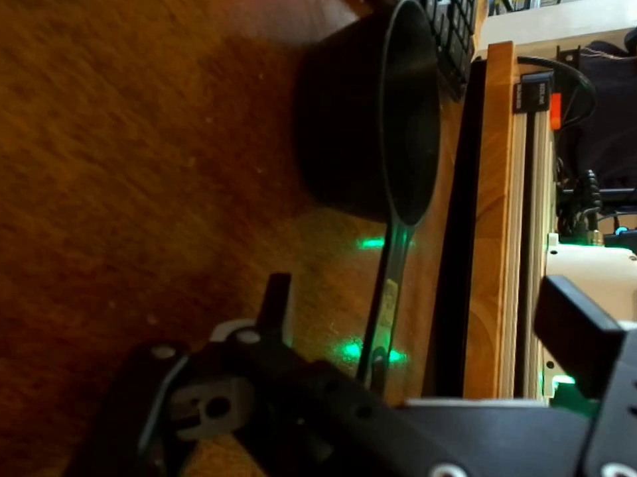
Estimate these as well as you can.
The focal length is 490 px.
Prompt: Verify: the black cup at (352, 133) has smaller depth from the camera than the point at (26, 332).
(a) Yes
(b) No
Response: b

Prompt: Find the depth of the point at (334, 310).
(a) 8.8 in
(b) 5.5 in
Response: a

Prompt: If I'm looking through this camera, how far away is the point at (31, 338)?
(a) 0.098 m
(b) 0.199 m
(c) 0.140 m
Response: a

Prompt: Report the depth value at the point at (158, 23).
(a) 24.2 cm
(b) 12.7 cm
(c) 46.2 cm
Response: b

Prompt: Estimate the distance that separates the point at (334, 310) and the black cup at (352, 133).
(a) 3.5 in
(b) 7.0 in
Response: a

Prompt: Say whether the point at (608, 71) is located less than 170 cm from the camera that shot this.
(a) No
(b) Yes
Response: b

